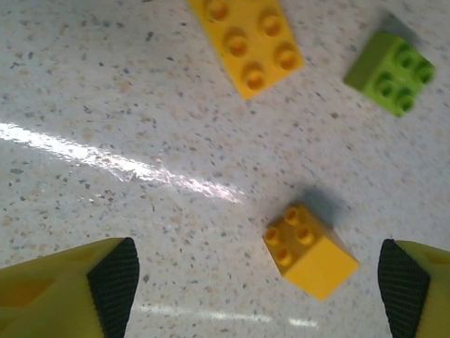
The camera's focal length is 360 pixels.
**From the camera's view, which way should the gripper move to reach the small green lego at column 389, row 72: left or right?**
right

**Suppose the image is mirrored across its horizontal midline. Is the small green lego at column 389, row 72 then left or right of centre?**
right

